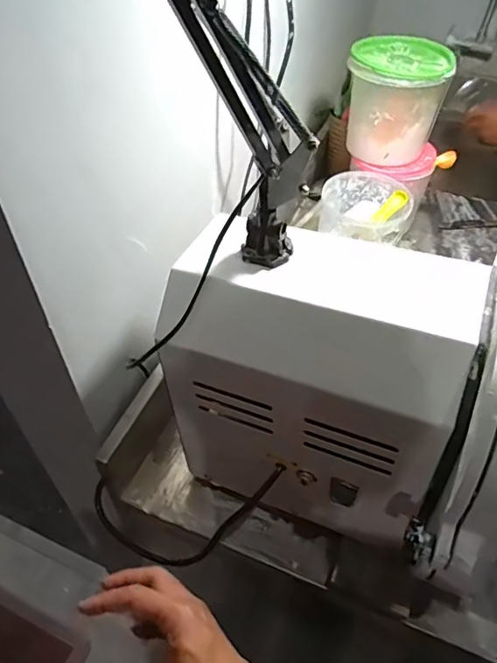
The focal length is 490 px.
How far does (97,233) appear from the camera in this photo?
528 mm

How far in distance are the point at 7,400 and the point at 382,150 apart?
0.731m

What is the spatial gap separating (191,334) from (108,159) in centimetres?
20.0

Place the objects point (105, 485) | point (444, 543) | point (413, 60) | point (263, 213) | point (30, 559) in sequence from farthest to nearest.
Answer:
point (30, 559) → point (413, 60) → point (105, 485) → point (263, 213) → point (444, 543)

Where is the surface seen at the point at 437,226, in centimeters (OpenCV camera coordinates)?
(40.2, -22.2, 104.7)

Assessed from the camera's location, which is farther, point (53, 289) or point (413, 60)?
point (413, 60)

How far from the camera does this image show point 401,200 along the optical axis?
86.4 centimetres

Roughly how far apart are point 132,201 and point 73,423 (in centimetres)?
38.0

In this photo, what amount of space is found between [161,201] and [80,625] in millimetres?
1195

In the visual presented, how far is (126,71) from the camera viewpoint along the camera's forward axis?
1.530 ft

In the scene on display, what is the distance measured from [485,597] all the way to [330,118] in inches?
37.60

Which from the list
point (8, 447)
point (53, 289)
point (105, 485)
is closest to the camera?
point (53, 289)

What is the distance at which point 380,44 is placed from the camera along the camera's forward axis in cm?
85.7

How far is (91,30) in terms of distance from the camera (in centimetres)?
42.5

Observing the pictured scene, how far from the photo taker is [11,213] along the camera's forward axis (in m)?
0.456

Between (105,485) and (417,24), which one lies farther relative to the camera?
(417,24)

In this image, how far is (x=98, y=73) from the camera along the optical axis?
449mm

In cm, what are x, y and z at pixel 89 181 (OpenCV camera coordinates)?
(-16.0, -15.1, 49.8)

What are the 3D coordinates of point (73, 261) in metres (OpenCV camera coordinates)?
(-0.184, -0.074, 0.521)

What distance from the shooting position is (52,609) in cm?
133.9

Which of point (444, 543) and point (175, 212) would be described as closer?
point (444, 543)

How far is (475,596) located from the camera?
56.9 cm

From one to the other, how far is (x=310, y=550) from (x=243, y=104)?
0.503m
